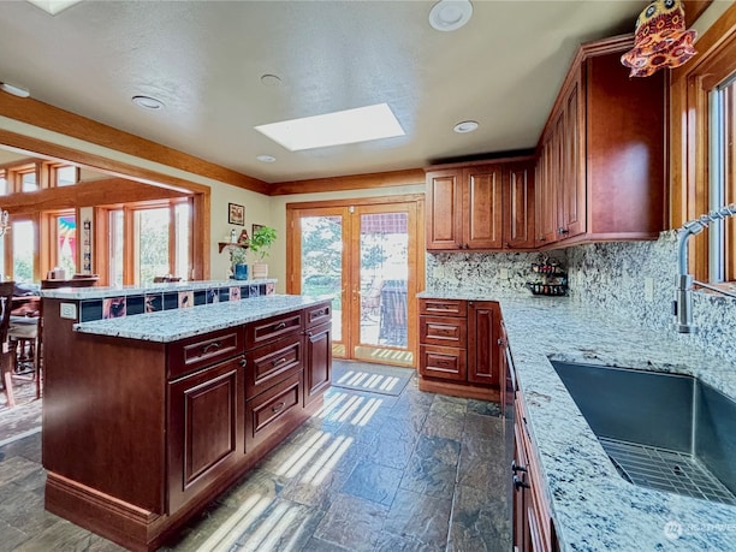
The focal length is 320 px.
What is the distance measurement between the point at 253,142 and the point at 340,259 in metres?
1.81

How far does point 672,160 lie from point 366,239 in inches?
122

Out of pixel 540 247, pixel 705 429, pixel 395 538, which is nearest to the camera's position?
pixel 705 429

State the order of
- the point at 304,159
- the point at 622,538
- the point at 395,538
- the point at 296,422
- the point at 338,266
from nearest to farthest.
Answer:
the point at 622,538 < the point at 395,538 < the point at 296,422 < the point at 304,159 < the point at 338,266

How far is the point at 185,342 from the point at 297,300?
1.20 meters

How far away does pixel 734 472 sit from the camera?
2.63 feet

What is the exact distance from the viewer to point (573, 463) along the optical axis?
58cm

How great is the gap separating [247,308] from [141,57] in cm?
158

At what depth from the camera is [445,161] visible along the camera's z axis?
3.56 m

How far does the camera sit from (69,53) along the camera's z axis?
1.77m

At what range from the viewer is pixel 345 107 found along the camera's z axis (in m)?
2.35

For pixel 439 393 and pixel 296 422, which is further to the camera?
pixel 439 393

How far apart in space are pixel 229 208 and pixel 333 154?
154 centimetres

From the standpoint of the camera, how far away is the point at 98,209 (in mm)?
4928

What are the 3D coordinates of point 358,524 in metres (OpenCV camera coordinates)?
(-0.04, 1.24, 1.59)

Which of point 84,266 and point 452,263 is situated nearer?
point 452,263

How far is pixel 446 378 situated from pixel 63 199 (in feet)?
21.1

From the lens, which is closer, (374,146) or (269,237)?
(374,146)

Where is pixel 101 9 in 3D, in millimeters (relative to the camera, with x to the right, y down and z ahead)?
(-1212, -1216, 1461)

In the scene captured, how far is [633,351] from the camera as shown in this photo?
4.00ft

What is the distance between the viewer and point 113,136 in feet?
8.96

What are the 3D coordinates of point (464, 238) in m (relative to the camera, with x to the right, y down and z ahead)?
(1.03, -0.40, 3.38)

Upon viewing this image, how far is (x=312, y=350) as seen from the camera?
261 cm
